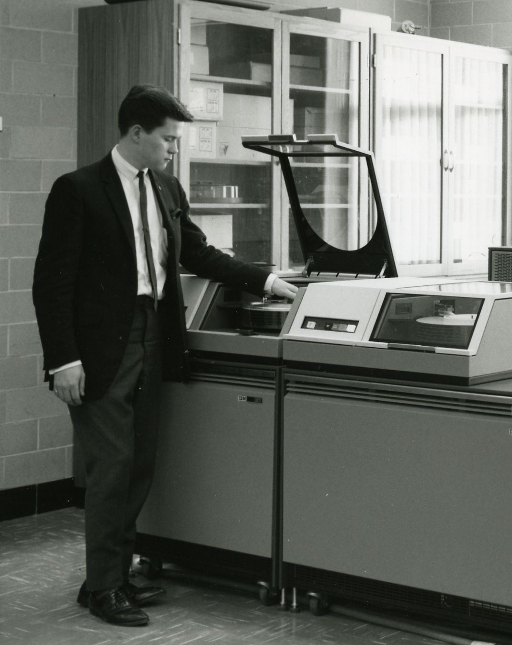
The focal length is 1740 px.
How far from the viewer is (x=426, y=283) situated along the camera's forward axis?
544 centimetres

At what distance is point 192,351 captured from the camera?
5.79 meters

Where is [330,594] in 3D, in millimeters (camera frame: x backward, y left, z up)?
(-5422, -233, -848)

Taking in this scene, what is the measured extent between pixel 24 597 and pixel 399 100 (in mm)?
3979

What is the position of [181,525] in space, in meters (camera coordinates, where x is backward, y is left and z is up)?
(-5.80, 0.25, -0.68)

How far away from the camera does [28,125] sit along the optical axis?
7.12 metres

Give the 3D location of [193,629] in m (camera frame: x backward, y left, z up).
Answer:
(-5.25, 0.19, -0.93)

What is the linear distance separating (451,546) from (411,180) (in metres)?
4.48

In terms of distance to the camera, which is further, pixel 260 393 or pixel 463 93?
pixel 463 93

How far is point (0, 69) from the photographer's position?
692cm

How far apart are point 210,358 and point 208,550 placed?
0.65m

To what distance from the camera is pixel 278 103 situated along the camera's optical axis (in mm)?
7686

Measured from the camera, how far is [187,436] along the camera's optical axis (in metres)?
5.75

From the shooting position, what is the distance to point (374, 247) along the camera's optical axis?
235 inches

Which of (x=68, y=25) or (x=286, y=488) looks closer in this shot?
(x=286, y=488)

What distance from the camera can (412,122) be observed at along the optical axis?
8.98 metres

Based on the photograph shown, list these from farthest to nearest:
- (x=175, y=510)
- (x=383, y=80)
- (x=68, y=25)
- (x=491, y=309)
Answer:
(x=383, y=80)
(x=68, y=25)
(x=175, y=510)
(x=491, y=309)

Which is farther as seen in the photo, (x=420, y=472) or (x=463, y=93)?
(x=463, y=93)

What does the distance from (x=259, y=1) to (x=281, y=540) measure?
10.5ft

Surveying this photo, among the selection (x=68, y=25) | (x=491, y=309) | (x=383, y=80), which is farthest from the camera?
(x=383, y=80)

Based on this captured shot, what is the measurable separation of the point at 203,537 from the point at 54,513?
188 cm

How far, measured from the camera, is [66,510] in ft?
24.7

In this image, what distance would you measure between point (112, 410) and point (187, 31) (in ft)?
6.94
